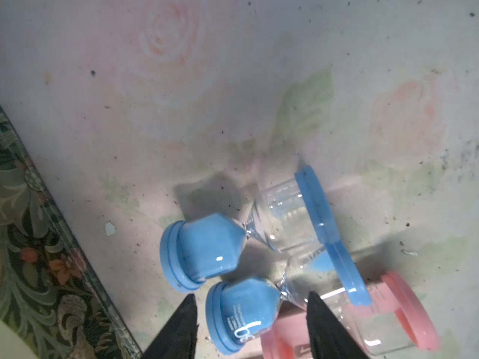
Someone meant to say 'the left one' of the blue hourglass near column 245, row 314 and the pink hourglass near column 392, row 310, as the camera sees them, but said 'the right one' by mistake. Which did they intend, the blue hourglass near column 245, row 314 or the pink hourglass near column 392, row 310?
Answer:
the blue hourglass
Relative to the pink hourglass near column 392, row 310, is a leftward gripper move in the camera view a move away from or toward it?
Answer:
away from
